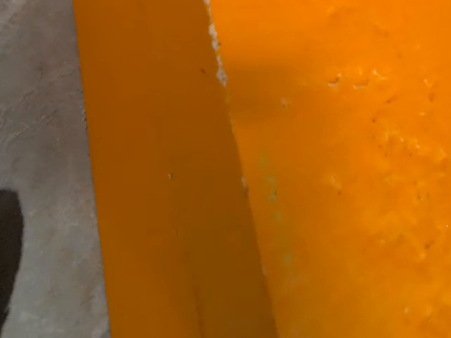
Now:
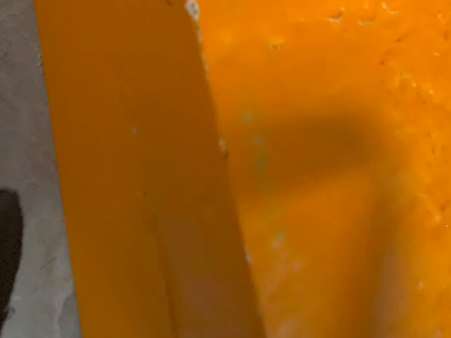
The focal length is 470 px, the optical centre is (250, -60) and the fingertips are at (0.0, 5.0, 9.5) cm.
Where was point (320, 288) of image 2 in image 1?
[323, 303]
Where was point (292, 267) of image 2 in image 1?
[299, 281]
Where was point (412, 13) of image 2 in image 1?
[400, 78]
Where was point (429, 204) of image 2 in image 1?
[415, 242]
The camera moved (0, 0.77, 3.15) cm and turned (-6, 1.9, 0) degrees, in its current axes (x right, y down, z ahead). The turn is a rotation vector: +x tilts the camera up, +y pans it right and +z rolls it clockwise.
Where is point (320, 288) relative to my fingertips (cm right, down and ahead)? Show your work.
In image 1: (323, 303)
Lens distortion: small, but non-square pixels can throw off triangulation
Depth ≈ 8.8 cm
Right of the camera ≈ 1.3 cm
Down from the camera ≈ 6.1 cm
Offset = (right, down, depth) - fingertips = (1.3, 6.1, 8.8) - (0.0, 5.0, 9.5) = (1.3, 1.1, -0.7) cm
Is that point where the fingertips would close? yes
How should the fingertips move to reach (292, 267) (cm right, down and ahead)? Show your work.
In image 1: (299, 281)
Lens distortion: small, but non-square pixels can throw off triangulation
Depth ≈ 8.6 cm
Right of the camera ≈ 0.8 cm
Down from the camera ≈ 5.6 cm
Offset = (right, down, depth) - fingertips = (0.8, 5.6, 8.6) - (0.0, 5.0, 9.5) = (0.8, 0.6, -0.9) cm
Is that point where the fingertips would close? yes
